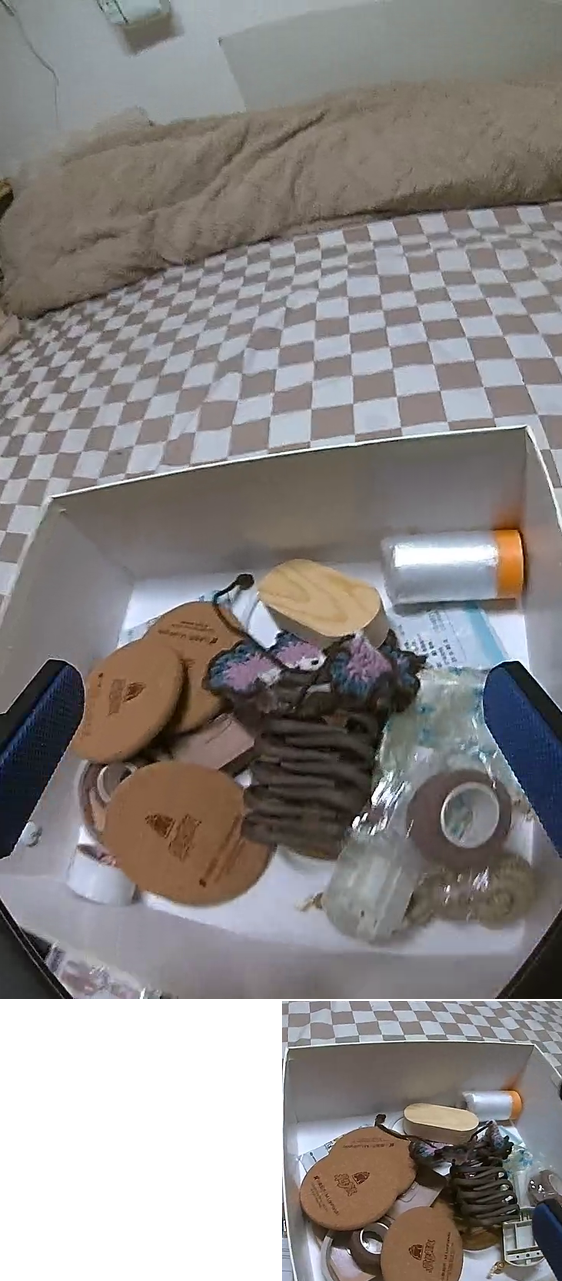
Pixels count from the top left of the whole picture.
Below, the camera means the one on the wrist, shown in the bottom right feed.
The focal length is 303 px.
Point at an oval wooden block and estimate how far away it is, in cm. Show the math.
Location: (441, 1124)
Edges: (402, 1116), (474, 1130)
Span in pixels = √((474 - 402)² + (1130 - 1116)²) = 73 px
Real span ≈ 8.9 cm
Depth = focal length × real span / span in pixels = 303 × 8.9 / 73 = 36.9 cm
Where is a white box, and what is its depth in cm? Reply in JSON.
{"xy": [408, 1074], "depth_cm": 36.0}
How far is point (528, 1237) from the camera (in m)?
0.29
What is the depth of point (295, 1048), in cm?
29.2
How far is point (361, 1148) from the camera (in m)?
0.34
